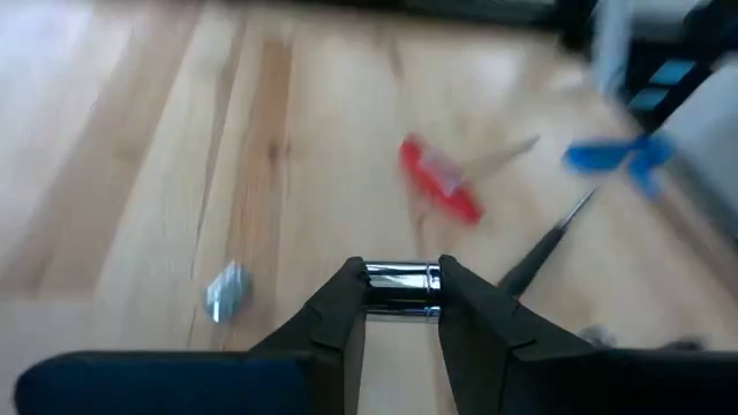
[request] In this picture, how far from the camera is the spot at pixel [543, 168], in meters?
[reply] 0.296 m, roughly.
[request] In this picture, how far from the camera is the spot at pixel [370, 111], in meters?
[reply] 0.307 m, roughly.
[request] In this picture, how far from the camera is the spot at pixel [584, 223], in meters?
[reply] 0.265 m, roughly.
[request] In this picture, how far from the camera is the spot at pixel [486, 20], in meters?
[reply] 0.432 m, roughly.
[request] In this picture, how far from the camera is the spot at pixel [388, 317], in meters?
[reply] 0.098 m, roughly.
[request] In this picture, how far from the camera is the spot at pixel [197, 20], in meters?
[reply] 0.353 m, roughly.
